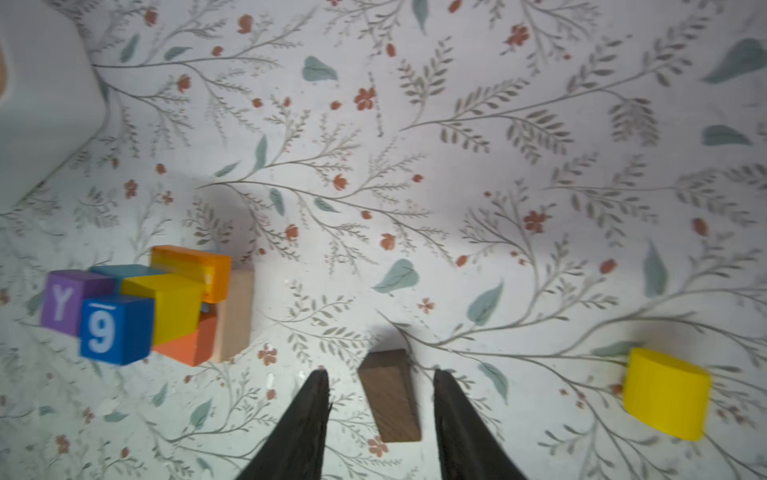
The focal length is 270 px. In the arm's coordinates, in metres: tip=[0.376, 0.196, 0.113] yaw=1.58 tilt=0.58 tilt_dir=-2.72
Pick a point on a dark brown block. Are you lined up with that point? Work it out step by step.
Dark brown block: pixel (384, 369)
Going straight down, the gripper lands at: (413, 317)
Gap right in the image ≈ -0.015 m
Gap up in the image ≈ -0.025 m
Image right, in the arm's axes = (cos(yaw), sin(yaw)) = (cos(1.58), sin(1.58)) = (-0.009, 1.000)
Image up, in the arm's axes = (-sin(yaw), cos(yaw)) = (-1.000, -0.009)
Move = gap right × image right + gap up × image up = -0.015 × (-0.009, 1.000) + (-0.025) × (-1.000, -0.009) = (0.025, -0.015) m
Goal = tip + move = (0.376, 0.196) + (0.025, -0.015) = (0.401, 0.181) m
Distance to move = √(0.025² + (-0.015)²) = 0.029 m
Lined up (within 0.02 m)? 0.029 ≥ 0.02, so no
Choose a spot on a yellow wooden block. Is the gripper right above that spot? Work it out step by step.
Yellow wooden block: pixel (203, 267)
Going straight down, the gripper lands at: (413, 317)
Gap right in the image ≈ -0.134 m
Gap up in the image ≈ 0.034 m
Image right, in the arm's axes = (cos(yaw), sin(yaw)) = (cos(1.58), sin(1.58)) = (-0.009, 1.000)
Image up, in the arm's axes = (-sin(yaw), cos(yaw)) = (-1.000, -0.009)
Move = gap right × image right + gap up × image up = -0.134 × (-0.009, 1.000) + 0.034 × (-1.000, -0.009) = (-0.033, -0.134) m
Goal = tip + move = (0.376, 0.196) + (-0.033, -0.134) = (0.343, 0.062) m
Distance to move = √((-0.033)² + (-0.134)²) = 0.138 m
Lined up (within 0.02 m)? 0.138 ≥ 0.02, so no
